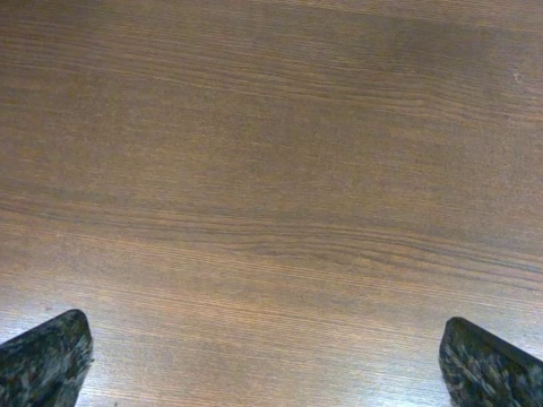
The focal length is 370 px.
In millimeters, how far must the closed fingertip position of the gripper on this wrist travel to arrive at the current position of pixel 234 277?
302

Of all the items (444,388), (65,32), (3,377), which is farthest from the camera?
(65,32)

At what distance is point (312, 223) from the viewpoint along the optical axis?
15.42 inches

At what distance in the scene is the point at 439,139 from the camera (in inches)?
15.43

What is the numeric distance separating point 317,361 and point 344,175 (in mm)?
198

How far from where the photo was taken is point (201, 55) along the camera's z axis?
1.325 ft

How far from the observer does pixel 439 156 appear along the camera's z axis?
39.1cm

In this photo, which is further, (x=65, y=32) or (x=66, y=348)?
(x=65, y=32)

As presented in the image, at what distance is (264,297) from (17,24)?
0.411 m

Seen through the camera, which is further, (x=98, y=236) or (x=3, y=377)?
(x=98, y=236)

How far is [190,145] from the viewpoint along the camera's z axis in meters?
0.399

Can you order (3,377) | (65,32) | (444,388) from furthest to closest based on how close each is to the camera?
(65,32)
(444,388)
(3,377)

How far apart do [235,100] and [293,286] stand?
0.210 meters

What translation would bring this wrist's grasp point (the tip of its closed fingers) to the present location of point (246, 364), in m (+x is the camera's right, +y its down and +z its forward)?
(-0.026, 0.137, 0.292)

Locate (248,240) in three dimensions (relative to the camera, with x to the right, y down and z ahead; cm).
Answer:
(-2.5, 3.9, 39.3)

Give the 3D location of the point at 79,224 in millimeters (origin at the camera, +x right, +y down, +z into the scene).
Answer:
(-208, 23, 398)

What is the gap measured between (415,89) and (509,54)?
11.0cm

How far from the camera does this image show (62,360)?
81mm

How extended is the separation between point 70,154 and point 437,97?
1.326 ft

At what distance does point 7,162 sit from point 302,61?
0.344 metres

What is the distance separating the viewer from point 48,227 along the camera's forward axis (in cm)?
39.9

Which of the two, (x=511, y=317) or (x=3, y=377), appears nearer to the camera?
(x=3, y=377)

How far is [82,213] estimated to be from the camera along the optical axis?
1.309 ft

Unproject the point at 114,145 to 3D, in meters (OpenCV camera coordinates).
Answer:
(-0.171, -0.064, 0.402)

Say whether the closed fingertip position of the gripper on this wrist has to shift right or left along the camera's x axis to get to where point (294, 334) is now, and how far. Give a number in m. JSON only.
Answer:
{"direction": "right", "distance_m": 0.025}

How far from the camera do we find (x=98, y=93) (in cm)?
40.5

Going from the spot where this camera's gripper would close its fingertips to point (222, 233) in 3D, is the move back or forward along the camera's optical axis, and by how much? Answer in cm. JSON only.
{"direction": "forward", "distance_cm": 29.9}
